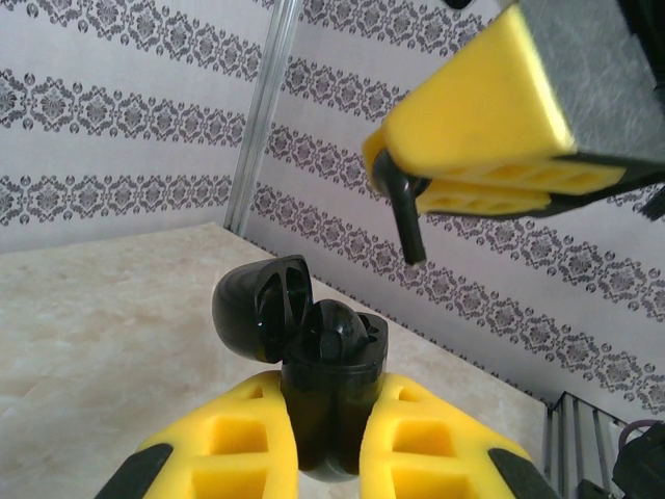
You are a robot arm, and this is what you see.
**What is the depth value of the spot at pixel (514,425), in centimetres?**
It's roughly 54.4cm from the lens.

**What's the depth to the spot at pixel (426,332), in centimetres?**
Approximately 77.1cm.

**Checking: how far is the spot at pixel (585,40) from my camera right now, in centimetres?**
9.2cm, roughly.

**I'm wondering how far the spot at pixel (480,338) is from the spot at pixel (585,366). Answer in centimetres.**
It's about 16.3cm.

